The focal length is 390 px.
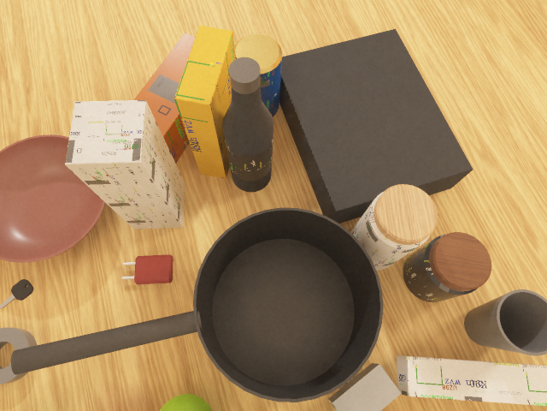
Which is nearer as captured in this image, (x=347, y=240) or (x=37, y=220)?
(x=347, y=240)

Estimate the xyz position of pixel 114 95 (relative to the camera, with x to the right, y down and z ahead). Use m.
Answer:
(-0.255, -0.177, 0.627)

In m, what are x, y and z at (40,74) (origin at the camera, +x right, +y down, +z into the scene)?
(-0.382, -0.215, 0.638)

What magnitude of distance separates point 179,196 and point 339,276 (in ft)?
0.803

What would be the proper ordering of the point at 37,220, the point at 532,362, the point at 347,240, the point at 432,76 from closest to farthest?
1. the point at 347,240
2. the point at 532,362
3. the point at 37,220
4. the point at 432,76

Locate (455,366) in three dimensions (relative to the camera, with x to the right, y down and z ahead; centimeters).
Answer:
(21.7, 19.0, 46.3)

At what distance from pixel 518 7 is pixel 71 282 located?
880mm

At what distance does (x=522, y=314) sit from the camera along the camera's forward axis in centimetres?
47.3

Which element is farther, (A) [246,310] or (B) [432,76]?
(B) [432,76]

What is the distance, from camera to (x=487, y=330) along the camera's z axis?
17.78 inches

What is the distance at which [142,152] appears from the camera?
0.367 metres

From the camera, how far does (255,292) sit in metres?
0.520

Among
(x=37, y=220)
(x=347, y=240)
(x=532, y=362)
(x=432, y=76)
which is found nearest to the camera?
(x=347, y=240)

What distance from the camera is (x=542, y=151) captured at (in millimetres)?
611

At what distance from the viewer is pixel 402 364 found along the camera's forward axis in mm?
475

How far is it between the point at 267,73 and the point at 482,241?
15.09 inches

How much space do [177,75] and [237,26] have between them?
7.95 inches

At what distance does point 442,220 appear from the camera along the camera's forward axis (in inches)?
22.31

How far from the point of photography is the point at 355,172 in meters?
0.516

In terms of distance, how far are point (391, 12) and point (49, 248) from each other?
0.679 meters

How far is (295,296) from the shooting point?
52.0 centimetres

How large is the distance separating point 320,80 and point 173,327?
0.389 meters
